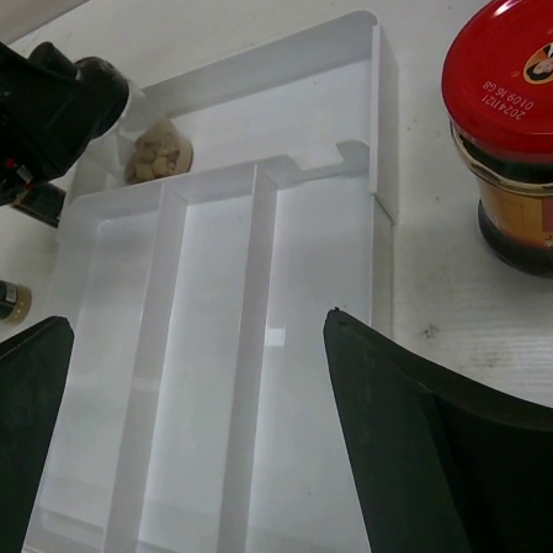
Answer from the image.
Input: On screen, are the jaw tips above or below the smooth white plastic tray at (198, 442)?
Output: Above
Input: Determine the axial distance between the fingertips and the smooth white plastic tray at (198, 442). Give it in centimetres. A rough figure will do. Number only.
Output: 3
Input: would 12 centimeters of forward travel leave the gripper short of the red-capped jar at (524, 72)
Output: No
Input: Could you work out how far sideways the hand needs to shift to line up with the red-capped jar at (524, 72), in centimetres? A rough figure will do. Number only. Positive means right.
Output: +10
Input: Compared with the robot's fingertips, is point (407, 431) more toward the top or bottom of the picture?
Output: Bottom
